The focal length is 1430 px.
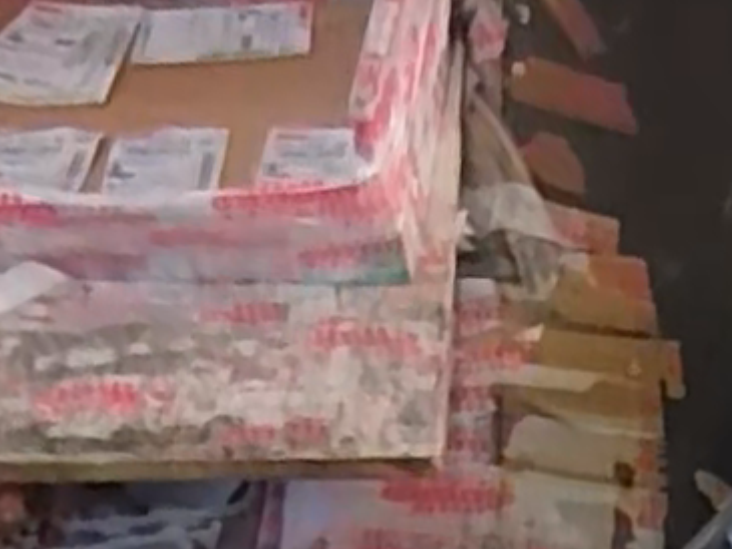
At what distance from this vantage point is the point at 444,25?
1.029 meters

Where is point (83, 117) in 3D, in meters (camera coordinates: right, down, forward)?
(-0.192, -0.107, 1.012)

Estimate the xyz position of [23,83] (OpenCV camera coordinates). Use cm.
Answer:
(-24.0, -13.4, 104.7)

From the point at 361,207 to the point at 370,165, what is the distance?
0.025 meters

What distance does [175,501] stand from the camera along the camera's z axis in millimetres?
1028

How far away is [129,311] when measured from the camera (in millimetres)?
878

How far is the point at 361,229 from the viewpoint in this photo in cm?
83.9

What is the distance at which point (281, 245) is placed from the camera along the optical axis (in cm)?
85.0

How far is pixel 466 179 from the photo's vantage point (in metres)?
0.995

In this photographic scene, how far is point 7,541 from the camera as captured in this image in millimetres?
1029

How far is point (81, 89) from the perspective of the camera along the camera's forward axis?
3.380 feet

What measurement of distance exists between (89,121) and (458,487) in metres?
0.367

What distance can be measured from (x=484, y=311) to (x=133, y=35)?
0.349m

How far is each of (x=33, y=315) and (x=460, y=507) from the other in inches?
11.16

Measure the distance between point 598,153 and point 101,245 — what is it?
34.4 cm

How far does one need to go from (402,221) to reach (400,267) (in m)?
0.031

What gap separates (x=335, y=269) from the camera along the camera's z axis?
0.866m

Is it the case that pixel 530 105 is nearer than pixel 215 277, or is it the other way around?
pixel 215 277

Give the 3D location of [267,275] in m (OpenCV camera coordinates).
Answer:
(-0.058, 0.001, 0.876)
